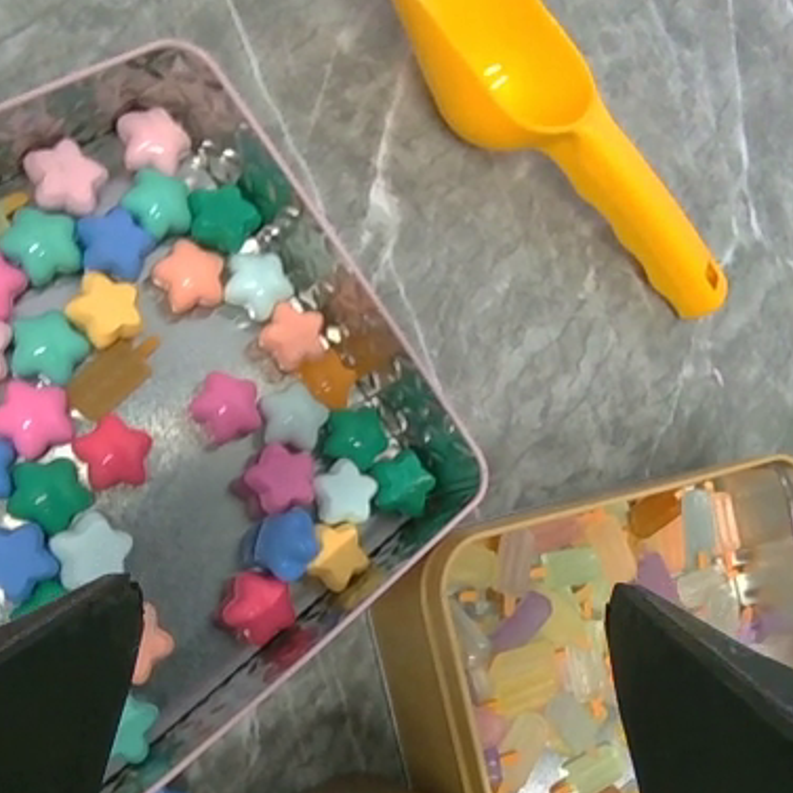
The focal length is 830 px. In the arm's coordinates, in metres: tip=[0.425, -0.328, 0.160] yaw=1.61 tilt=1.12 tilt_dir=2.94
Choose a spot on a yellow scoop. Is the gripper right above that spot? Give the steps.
Yellow scoop: at (507, 76)
Where the gripper would land: (200, 622)
Offset right in the picture ≈ 0.100 m
Offset up in the picture ≈ 0.213 m
Picture right, in the arm's axes = (cos(yaw), sin(yaw)) = (cos(1.61), sin(1.61)) = (-0.039, 0.999)
Picture up, in the arm's axes = (-sin(yaw), cos(yaw)) = (-0.999, -0.039)
Move = offset right · picture right + offset up · picture up = 0.100 · (-0.039, 0.999) + 0.213 · (-0.999, -0.039) = (-0.217, 0.092) m
Target = tip + move = (0.425, -0.328) + (-0.217, 0.092) = (0.208, -0.236) m
Length of the move = √((-0.217)² + 0.092²) = 0.236 m
Lined up (within 0.02 m)? 0.236 ≥ 0.02, so no
